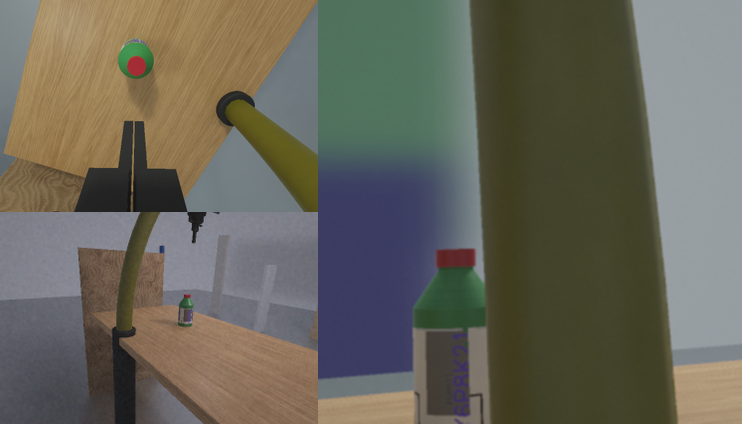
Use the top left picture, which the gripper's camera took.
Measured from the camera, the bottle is 32 cm away.
